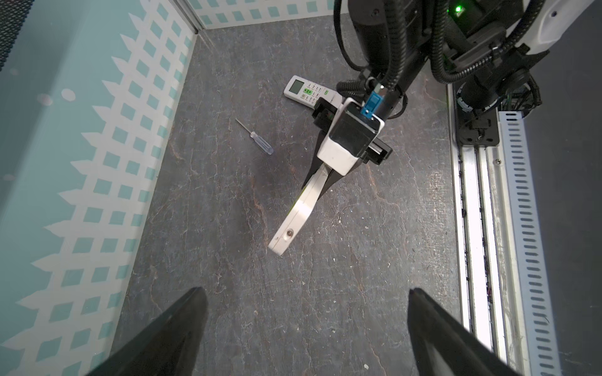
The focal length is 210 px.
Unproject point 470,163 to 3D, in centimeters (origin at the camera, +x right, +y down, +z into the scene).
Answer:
(32.8, -3.5, 41.7)

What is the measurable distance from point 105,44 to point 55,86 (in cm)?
14.2

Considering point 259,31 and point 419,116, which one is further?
point 259,31

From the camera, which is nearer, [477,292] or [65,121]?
[477,292]

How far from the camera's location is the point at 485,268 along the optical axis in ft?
1.224

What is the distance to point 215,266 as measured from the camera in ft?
1.539

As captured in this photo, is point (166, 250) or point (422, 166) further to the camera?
point (166, 250)

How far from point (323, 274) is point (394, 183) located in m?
0.226

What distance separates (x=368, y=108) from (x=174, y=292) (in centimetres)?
54.6

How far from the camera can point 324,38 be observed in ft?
1.856

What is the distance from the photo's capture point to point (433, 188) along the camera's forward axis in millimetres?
418

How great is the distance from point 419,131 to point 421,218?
175 mm

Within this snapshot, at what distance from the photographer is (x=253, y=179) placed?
504 mm

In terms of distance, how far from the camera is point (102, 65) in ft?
1.529

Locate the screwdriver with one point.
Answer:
[257,138]

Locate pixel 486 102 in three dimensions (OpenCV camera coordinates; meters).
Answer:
(0.350, -0.143, 0.405)

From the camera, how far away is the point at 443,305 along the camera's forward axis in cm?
36.8

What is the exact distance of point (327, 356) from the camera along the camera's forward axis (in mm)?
384

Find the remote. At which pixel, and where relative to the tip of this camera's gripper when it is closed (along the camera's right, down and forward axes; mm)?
(295, 214), offset (-8, -24, 91)
